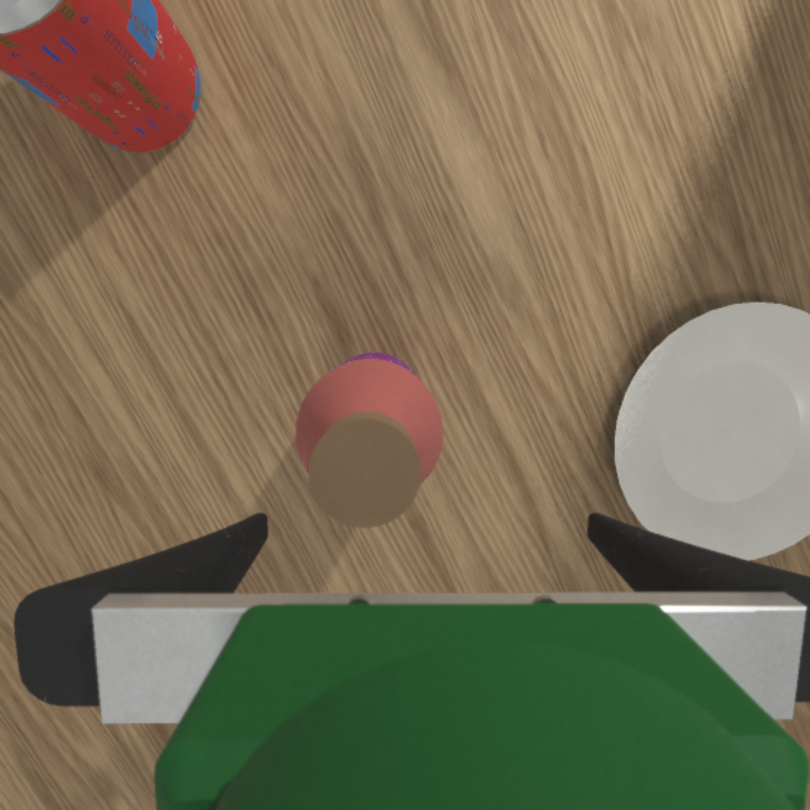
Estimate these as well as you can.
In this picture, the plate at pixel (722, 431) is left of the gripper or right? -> right
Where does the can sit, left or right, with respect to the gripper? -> left
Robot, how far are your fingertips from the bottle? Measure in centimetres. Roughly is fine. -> 5 centimeters
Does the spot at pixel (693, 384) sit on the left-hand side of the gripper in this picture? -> nope
